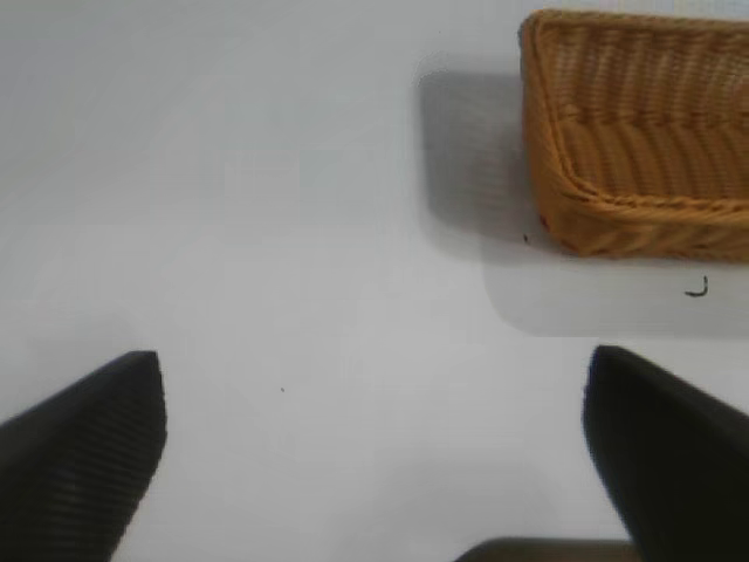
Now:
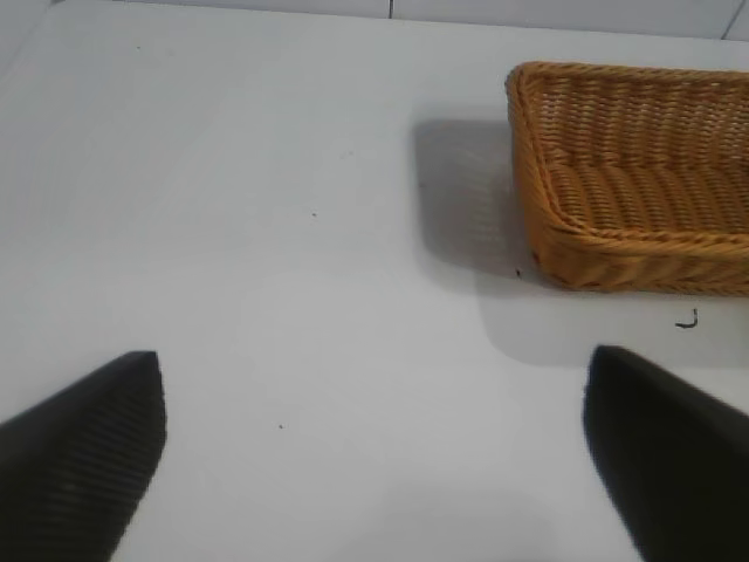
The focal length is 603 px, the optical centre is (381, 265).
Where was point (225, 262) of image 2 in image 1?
[220, 225]
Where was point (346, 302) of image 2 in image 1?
[347, 268]
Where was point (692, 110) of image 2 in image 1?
[714, 64]
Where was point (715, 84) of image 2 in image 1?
[740, 36]
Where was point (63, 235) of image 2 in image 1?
[52, 195]
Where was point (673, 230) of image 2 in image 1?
[689, 196]
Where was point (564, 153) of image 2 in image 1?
[577, 110]
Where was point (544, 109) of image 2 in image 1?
[559, 62]
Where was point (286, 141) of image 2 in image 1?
[283, 94]
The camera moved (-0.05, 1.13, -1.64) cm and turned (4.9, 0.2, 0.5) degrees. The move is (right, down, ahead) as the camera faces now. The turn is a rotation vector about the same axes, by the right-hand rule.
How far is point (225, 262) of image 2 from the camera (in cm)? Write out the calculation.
Match in image 1: (220, 225)
Lens distortion: small
With the camera's turn undone = (220, 225) rotated by (-4.9, -0.2, -0.5) degrees = (218, 278)
Parallax in y = 278 - 262 = 16 px
Pixels from centre = 278 - 265 = 13 px
Depth = (focal length * move down - pixels from centre * move ahead) / parallax = (603 * 1.13 - 13 * (-1.64)) / 16 = (681.39 - (-21.32)) / 16 = 702.71 / 16 = 43.9 cm
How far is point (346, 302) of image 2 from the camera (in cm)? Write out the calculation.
Match in image 1: (347, 268)
Lens distortion: small
With the camera's turn undone = (347, 268) rotated by (-4.9, -0.2, -0.5) degrees = (345, 320)
Parallax in y = 320 - 302 = 18 px
Pixels from centre = 320 - 265 = 55 px
Depth = (focal length * move down - pixels from centre * move ahead) / parallax = (603 * 1.13 - 55 * (-1.64)) / 18 = (681.39 - (-90.2)) / 18 = 771.59 / 18 = 42.9 cm
